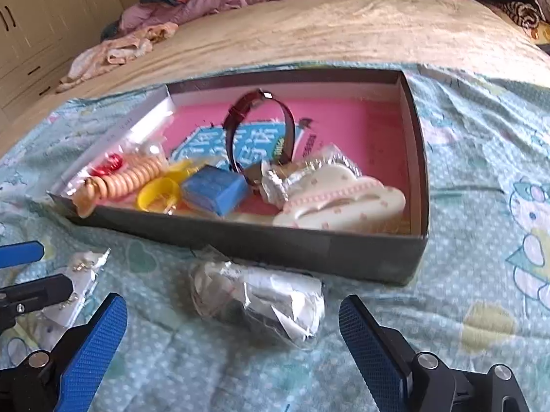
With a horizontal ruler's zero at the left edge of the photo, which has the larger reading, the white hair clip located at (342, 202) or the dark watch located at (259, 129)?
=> The white hair clip
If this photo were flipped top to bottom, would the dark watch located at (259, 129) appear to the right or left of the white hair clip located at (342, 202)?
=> Left
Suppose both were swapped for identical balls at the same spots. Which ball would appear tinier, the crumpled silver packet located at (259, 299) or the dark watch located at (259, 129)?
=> The dark watch
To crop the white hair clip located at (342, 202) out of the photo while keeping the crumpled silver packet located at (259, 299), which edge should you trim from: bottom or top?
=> Top
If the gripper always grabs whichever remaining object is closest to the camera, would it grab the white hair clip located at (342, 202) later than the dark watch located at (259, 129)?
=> No
